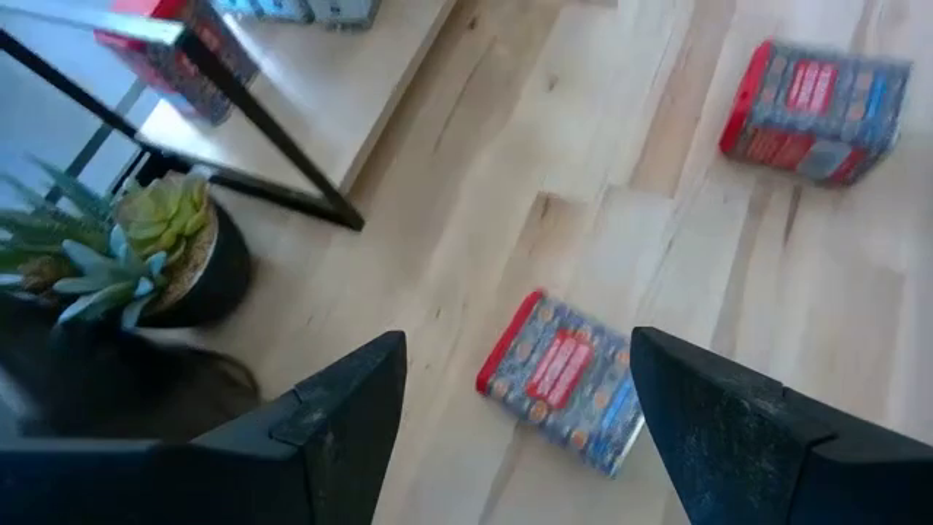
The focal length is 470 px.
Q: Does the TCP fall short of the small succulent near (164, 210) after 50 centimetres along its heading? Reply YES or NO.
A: NO
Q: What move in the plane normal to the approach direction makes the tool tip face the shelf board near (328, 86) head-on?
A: 11.6 centimetres to the left, then 6.2 centimetres up
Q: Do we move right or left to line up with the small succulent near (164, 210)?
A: left
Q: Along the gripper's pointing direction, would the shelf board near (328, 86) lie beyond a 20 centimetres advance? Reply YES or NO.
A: YES
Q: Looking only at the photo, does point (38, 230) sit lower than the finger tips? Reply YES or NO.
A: NO
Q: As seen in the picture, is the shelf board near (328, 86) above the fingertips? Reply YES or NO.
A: YES
